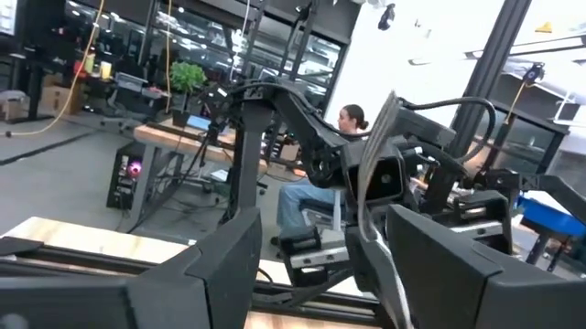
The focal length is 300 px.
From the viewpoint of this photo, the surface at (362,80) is 448.9 centimetres away.
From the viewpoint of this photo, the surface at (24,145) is 296.7 centimetres away.
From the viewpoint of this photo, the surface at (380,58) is 434.9 centimetres away.
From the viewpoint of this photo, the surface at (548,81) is 366.6 centimetres away.
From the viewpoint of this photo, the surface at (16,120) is 352.1 centimetres away.
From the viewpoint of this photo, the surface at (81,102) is 425.6 centimetres away.
